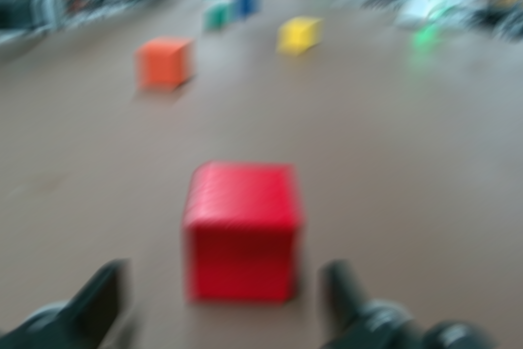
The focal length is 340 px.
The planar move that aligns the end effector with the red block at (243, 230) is 1 cm right and 3 cm up.
